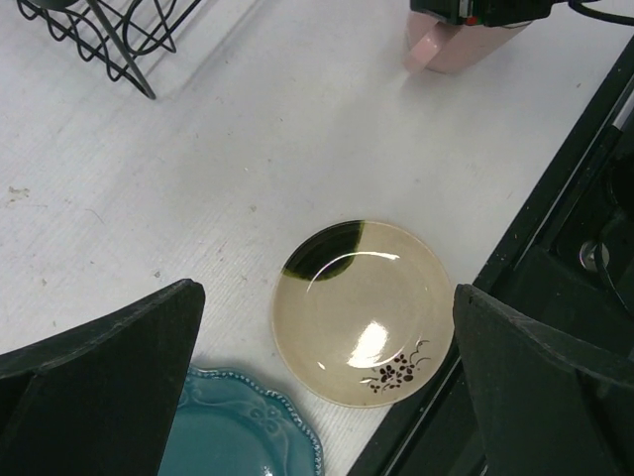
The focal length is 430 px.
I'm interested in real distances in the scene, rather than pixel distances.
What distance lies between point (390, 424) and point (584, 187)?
0.283 metres

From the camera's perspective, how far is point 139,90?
1.209 feet

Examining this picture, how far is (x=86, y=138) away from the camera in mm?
362

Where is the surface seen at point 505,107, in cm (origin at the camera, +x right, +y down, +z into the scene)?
(17.8, -12.2, 39.3)

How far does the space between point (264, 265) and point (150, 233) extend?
9.6cm

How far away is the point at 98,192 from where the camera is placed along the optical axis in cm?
35.8

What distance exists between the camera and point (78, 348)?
0.088m

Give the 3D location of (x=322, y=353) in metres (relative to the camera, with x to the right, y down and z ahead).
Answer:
(0.005, 0.095, 0.353)

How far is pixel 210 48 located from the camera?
37.7 cm

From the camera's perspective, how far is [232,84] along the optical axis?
37.5 centimetres

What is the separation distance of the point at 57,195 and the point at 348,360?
0.889ft

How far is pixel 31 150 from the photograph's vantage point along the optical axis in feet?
1.172

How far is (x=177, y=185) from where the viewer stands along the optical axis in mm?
363

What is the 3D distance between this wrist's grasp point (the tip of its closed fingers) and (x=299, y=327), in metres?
0.211

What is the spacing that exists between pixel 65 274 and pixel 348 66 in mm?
294

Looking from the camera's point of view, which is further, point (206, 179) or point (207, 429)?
point (206, 179)

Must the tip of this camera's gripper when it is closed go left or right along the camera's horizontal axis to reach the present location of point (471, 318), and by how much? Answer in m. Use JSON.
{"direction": "right", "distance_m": 0.043}

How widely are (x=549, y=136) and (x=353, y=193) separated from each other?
19.9 cm

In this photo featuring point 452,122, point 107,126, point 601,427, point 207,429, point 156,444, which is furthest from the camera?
point 452,122

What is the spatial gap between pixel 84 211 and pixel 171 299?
27.3 cm

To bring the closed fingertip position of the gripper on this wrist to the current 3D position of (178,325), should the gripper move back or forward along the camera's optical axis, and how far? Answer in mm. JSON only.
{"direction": "back", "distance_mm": 18}

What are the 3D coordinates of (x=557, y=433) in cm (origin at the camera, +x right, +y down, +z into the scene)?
(4.3, 3.5, 7.4)

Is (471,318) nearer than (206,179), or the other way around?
(471,318)

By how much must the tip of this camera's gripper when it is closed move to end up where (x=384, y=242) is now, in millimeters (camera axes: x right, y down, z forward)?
(55, -15, 212)

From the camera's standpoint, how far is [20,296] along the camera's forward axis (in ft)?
1.132

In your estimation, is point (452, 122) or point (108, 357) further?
point (452, 122)

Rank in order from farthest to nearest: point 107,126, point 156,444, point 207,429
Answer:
point 107,126 > point 207,429 > point 156,444
